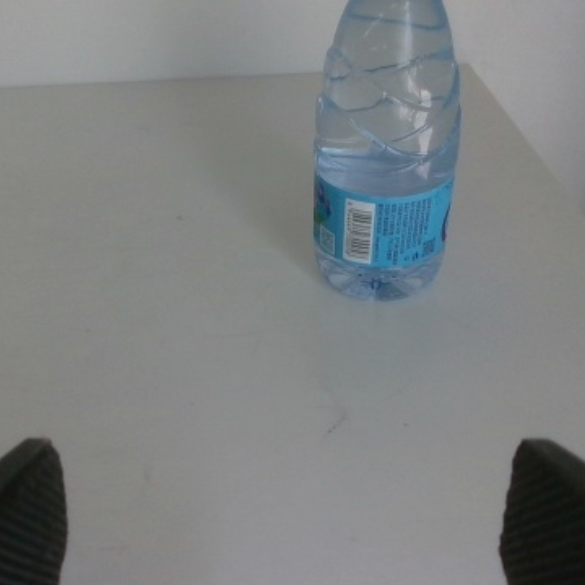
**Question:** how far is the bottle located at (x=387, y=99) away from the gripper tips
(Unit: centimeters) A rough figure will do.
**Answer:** 23 cm away.

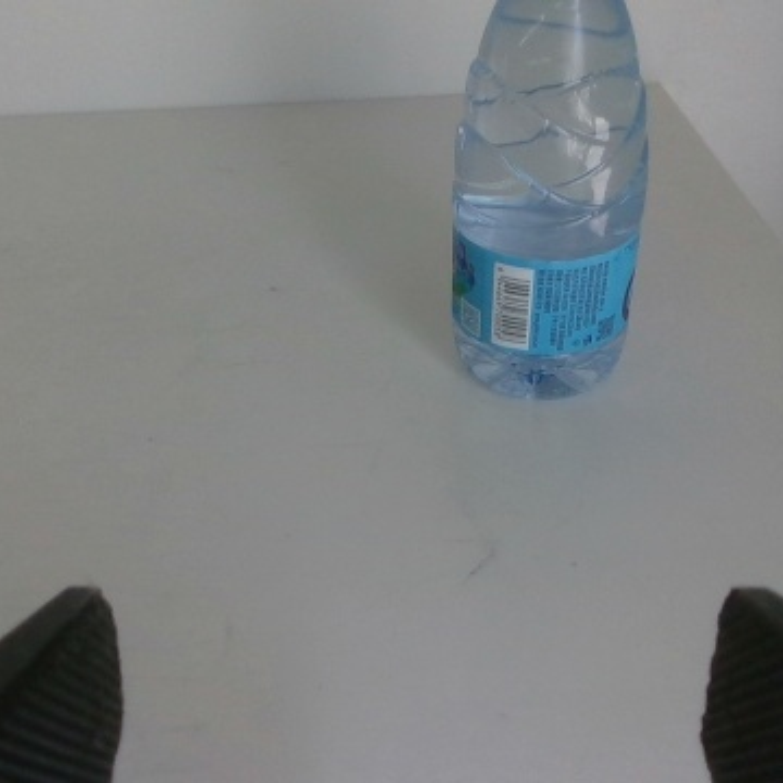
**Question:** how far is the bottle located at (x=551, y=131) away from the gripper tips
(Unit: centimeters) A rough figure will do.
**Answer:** 23 cm away.

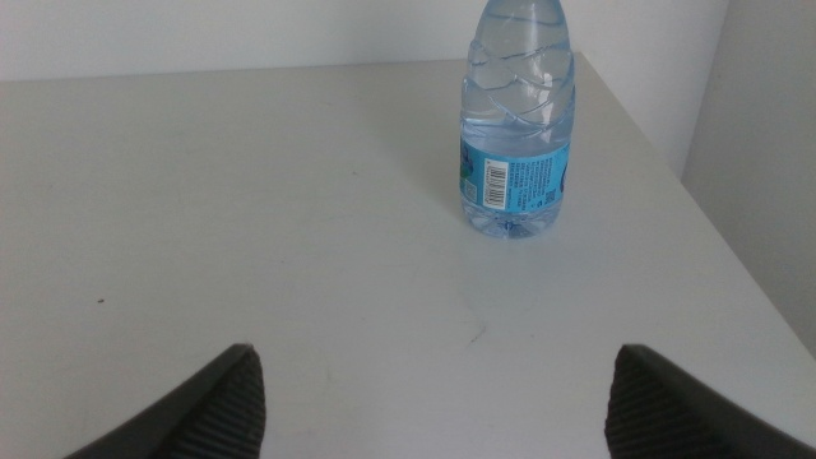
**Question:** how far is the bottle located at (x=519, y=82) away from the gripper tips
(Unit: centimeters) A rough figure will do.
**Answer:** 23 cm away.

